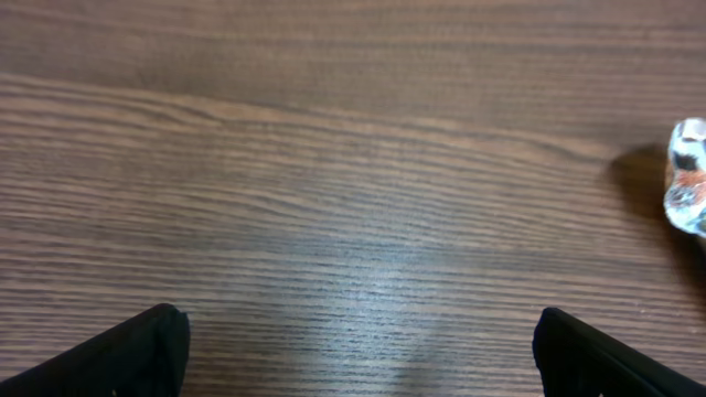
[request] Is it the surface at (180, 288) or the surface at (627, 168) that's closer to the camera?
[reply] The surface at (180, 288)
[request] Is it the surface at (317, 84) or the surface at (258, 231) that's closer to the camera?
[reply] The surface at (258, 231)
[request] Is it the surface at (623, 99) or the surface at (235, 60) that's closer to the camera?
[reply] The surface at (235, 60)
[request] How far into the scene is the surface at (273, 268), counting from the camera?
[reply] 0.155 meters
